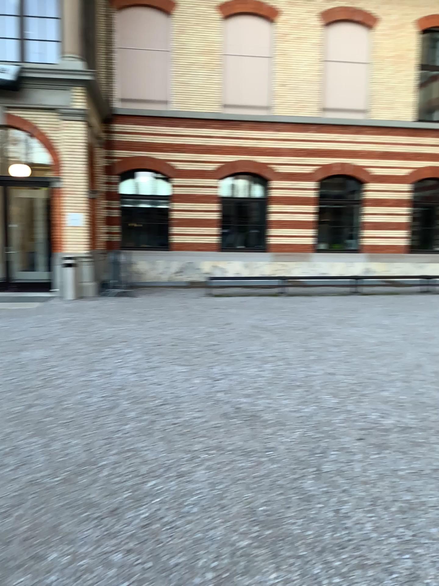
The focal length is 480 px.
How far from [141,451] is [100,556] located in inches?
44.8

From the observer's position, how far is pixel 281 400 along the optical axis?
4.54 m

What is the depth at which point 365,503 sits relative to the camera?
283 centimetres

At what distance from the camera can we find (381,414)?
13.8ft

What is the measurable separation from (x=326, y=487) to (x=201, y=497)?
0.79 metres

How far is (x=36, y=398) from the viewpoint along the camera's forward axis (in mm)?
4492

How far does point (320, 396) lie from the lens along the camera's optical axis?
465 cm

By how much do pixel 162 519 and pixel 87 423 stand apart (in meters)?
1.53

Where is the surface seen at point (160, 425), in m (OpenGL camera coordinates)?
(-0.48, -1.13, -3.94)

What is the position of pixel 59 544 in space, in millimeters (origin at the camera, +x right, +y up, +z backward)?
(-805, -1305, -2443)

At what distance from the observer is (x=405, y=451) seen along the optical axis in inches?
139

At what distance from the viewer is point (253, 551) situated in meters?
2.40

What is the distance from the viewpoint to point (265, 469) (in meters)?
3.23

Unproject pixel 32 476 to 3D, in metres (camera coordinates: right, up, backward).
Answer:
(-1.21, -1.23, -3.13)

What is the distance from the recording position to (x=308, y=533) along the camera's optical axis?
2547mm
